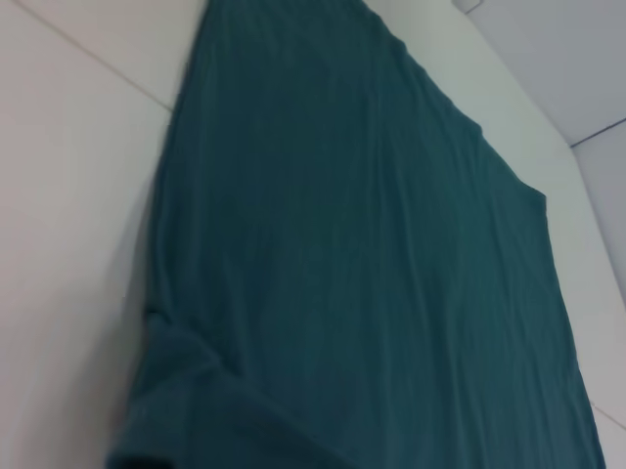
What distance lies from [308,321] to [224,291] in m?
0.062

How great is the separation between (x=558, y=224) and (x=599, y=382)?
0.773 feet

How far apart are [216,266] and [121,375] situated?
0.072 meters

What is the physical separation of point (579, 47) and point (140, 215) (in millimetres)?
895

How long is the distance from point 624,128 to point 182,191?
1004mm

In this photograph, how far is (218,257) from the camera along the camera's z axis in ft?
0.944

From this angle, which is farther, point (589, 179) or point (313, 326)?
point (589, 179)

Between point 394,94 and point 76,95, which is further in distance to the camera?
point 394,94

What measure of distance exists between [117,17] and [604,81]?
919mm

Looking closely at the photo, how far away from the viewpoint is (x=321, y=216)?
377 mm

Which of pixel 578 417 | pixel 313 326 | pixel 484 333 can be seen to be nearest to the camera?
pixel 313 326

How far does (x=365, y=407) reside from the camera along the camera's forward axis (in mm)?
329

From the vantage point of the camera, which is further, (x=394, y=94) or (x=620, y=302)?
(x=620, y=302)

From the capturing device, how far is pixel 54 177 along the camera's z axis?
24.3 centimetres

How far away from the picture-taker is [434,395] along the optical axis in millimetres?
391

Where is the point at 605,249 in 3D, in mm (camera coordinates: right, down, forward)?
(495, 18, 996)

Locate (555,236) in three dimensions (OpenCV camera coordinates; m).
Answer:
(0.325, -0.002, 0.785)

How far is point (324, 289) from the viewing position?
346mm

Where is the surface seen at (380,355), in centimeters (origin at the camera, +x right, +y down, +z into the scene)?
(4.5, 7.1, 36.2)

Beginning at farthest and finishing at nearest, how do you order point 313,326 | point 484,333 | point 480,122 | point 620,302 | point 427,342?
1. point 620,302
2. point 480,122
3. point 484,333
4. point 427,342
5. point 313,326

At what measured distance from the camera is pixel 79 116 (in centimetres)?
26.6

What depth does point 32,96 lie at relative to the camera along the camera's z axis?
25.1cm

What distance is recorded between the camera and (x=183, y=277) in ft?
0.866
